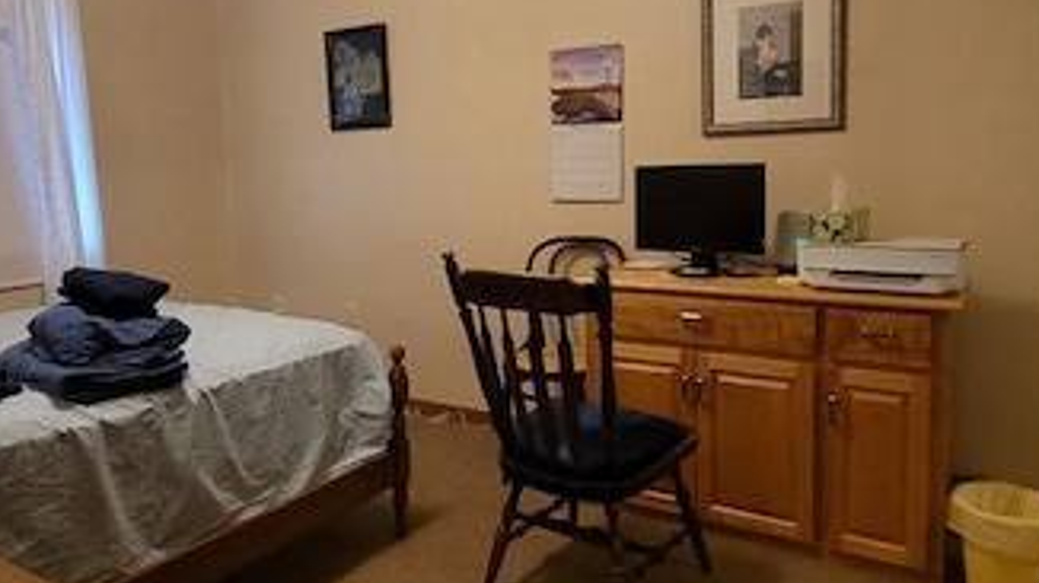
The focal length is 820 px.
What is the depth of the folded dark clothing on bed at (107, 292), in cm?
223.8
